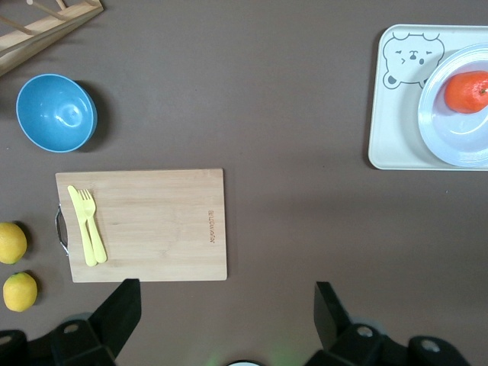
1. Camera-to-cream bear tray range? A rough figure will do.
55cm, roughly.
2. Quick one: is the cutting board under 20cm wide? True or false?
False
